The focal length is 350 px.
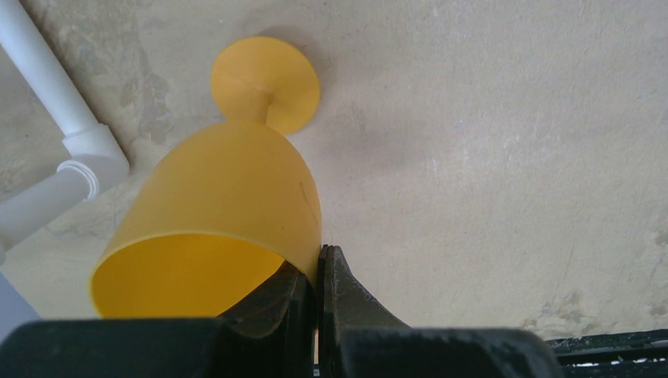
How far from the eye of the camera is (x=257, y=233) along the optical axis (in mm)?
102

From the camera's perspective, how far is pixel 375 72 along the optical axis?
24.5 centimetres

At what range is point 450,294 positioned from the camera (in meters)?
0.324

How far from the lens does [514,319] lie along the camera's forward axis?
0.327 meters

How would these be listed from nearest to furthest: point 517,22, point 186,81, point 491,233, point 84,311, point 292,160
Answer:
point 292,160 < point 517,22 < point 186,81 < point 491,233 < point 84,311

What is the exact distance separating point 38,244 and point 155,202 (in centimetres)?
37.5

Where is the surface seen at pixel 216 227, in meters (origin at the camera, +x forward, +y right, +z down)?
(0.098, -0.033, 0.011)

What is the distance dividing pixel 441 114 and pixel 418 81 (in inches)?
1.18

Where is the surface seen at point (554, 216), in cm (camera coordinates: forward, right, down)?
(27.5, 17.8, 2.2)

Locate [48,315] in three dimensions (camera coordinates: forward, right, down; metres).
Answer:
(0.425, -0.351, 0.155)

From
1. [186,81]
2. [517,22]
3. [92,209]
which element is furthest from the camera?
[92,209]

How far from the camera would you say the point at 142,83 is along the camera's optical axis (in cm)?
27.3

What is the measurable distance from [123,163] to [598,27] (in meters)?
0.362

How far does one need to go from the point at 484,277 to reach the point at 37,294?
499mm

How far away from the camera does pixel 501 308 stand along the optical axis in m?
0.323

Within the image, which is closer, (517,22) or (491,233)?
(517,22)

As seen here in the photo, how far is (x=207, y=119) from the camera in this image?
0.280m

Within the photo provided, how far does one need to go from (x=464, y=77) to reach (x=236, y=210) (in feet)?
0.648

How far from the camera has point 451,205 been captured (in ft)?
0.928

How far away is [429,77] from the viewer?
0.242m

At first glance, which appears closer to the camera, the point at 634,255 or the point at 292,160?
the point at 292,160

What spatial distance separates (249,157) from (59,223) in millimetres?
339

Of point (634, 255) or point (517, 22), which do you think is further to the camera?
point (634, 255)
